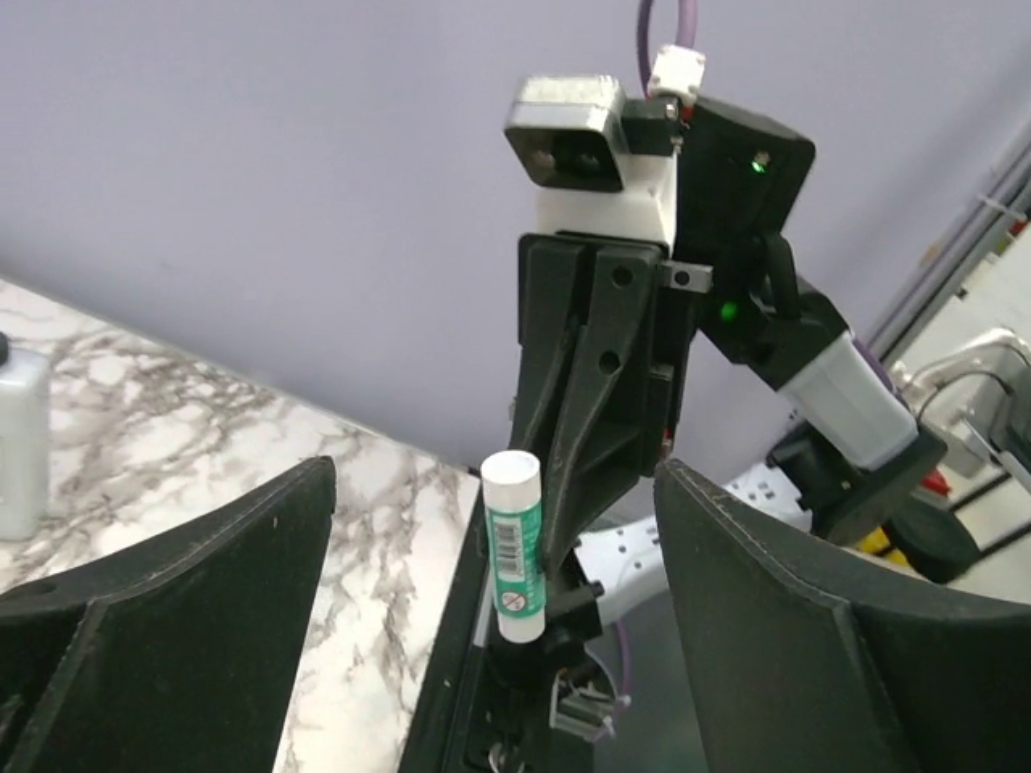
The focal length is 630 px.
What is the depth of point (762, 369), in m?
0.370
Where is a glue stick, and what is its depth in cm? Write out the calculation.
Location: (509, 474)
Opposite edges: (490, 549), (536, 545)
Size in pixels = sqrt((536 - 490)**2 + (549 - 545)**2) = 46 px
Real size ~ 1.6 cm
Distance from the camera = focal length * real size / size in pixels = 630 * 1.6 / 46 = 21.9 cm
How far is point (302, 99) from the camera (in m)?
0.647
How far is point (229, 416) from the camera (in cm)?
70.6
